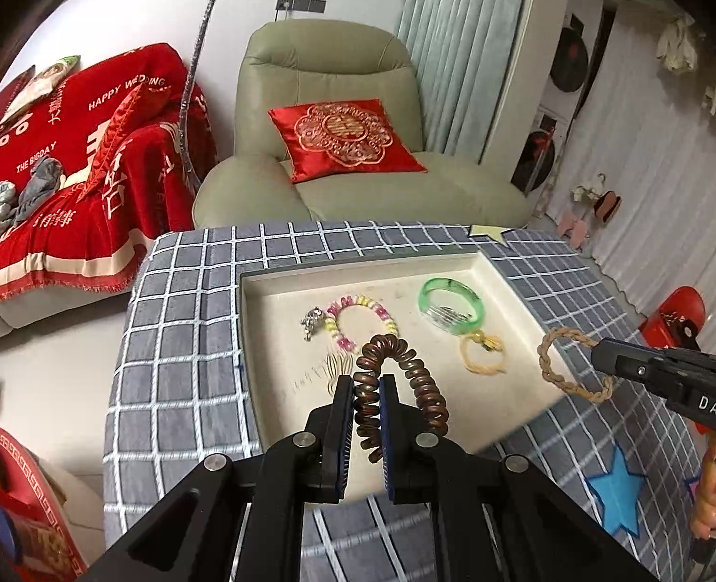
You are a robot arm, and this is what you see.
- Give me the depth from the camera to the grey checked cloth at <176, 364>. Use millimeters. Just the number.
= 212
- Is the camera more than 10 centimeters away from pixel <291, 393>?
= yes
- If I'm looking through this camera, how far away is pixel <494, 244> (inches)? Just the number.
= 17.3
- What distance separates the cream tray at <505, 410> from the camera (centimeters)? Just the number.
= 22.3
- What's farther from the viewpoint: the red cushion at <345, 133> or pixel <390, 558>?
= red cushion at <345, 133>
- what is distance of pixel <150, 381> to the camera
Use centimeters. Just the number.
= 19.3
